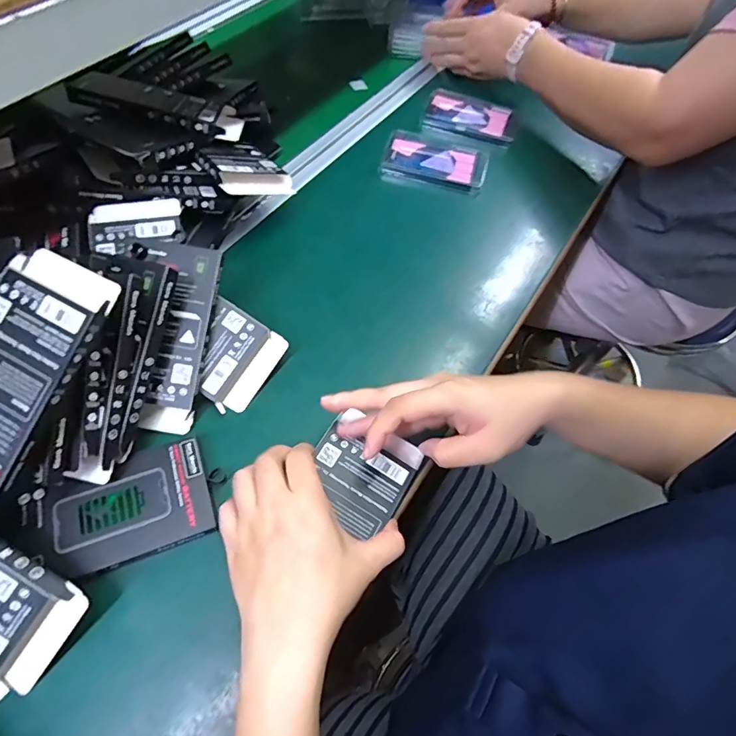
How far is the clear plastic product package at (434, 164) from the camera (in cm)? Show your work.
Endpoints: (385, 152), (485, 173)
Actual size ~ 12.9 cm
Size in pixels = sqrt((485 - 385)**2 + (173 - 152)**2) = 102 px
Focal length ~ 440 px
Depth = focal length * actual size / size in pixels = 440 * 12.9 / 102 = 55.6 cm
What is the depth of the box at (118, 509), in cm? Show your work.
Endpoints: (42, 541), (207, 479)
Actual size ~ 13.2 cm
Size in pixels = sqrt((207 - 42)**2 + (541 - 479)**2) = 176 px
Depth = focal length * actual size / size in pixels = 440 * 13.2 / 176 = 33.0 cm
